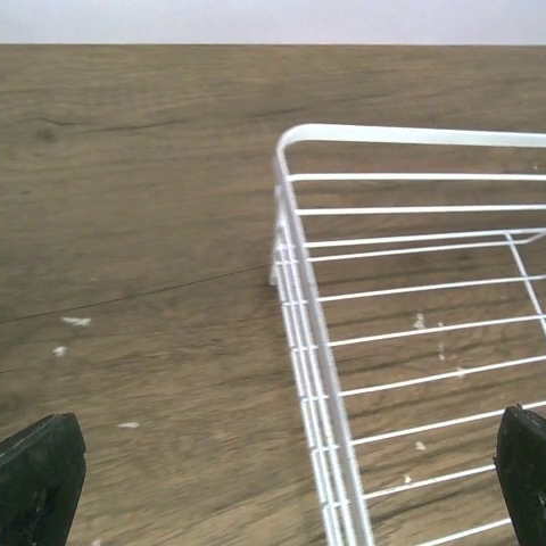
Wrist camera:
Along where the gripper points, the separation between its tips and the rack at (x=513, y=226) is thirty centimetres.
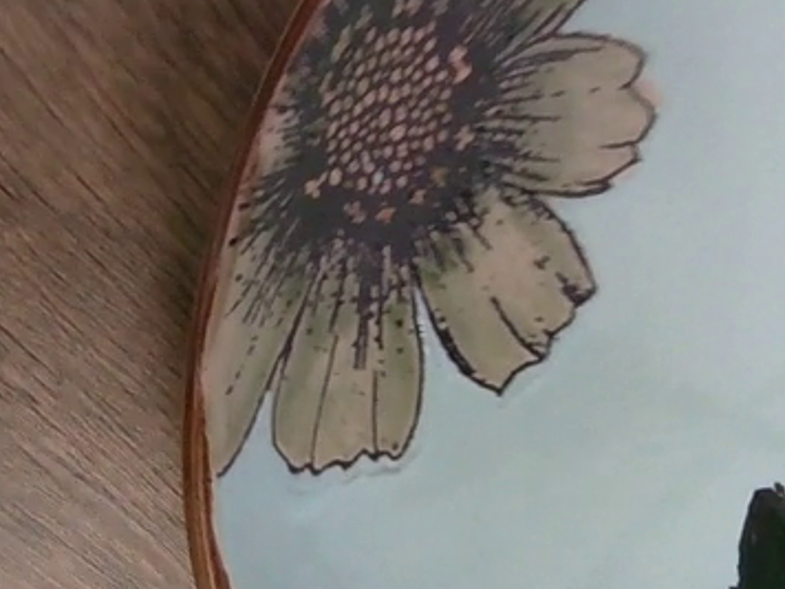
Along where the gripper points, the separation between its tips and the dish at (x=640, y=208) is six centimetres.
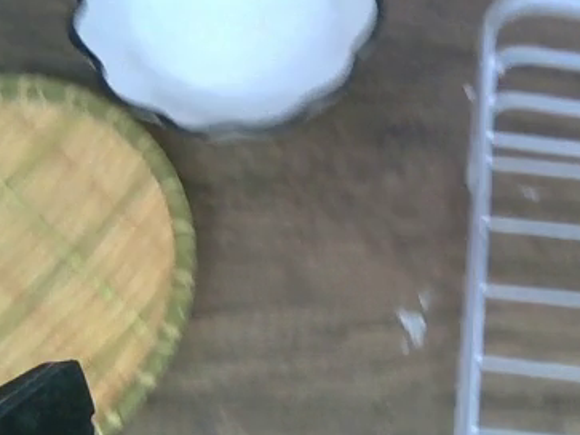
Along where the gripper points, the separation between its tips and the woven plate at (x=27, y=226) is seventeen centimetres.
